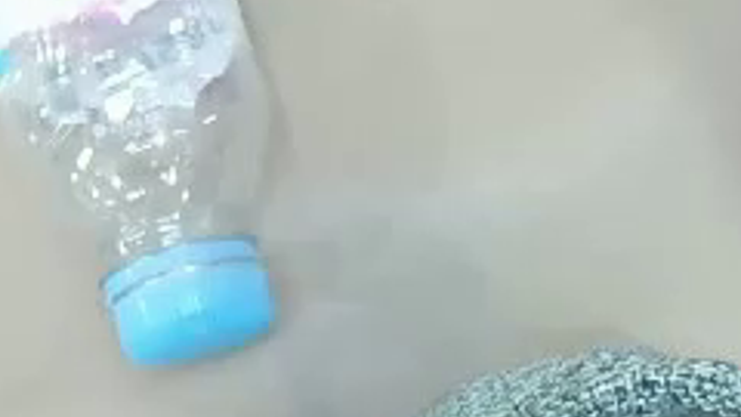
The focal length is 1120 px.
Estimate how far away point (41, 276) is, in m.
0.26
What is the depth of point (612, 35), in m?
0.25
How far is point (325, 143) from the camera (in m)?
0.26
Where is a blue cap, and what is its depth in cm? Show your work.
Location: (192, 307)
Endpoints: (118, 326), (267, 276)
Apparent span = sqrt((267 - 118)**2 + (326 - 276)**2) = 157 px
Actual span ~ 3.2 cm
Depth = focal length * actual span / apparent span = 1120 * 3.2 / 157 = 22.8 cm
